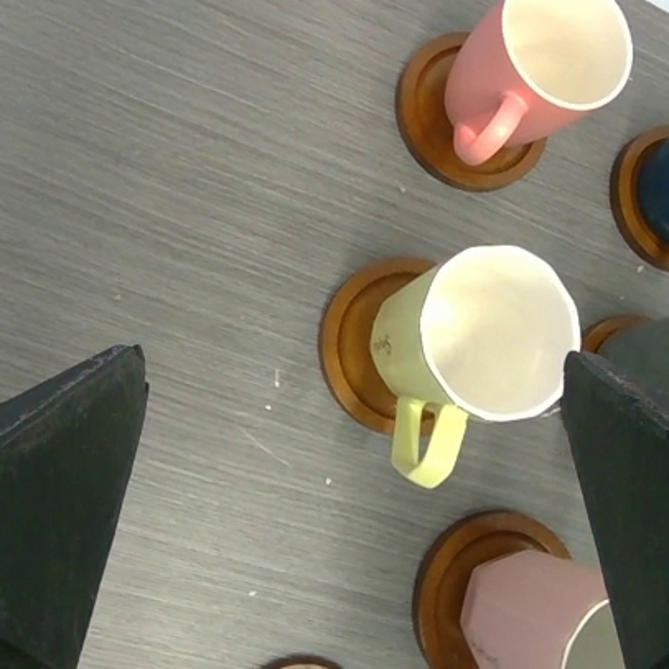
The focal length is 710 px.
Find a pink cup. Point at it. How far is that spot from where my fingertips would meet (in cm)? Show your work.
Where the fingertips would meet: at (351, 363), depth ≈ 14.9 cm
Pink cup: at (575, 38), depth ≈ 41.5 cm
Forward = object depth − fingertip depth = 41.5 − 14.9 = 26.6 cm
Right of the fingertips ≈ 12.7 cm
Down from the fingertips ≈ -15.8 cm
Distance = √(forward² + right² + down²) = √(26.6² + 12.7² + (-15.8)²) = 33.4 cm
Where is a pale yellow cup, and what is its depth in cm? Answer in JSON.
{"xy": [473, 340], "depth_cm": 40.6}
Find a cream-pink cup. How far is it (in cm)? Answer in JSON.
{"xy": [536, 610], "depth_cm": 33.4}
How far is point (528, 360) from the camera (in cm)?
36.0
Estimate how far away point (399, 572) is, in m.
0.42
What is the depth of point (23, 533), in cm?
9.6
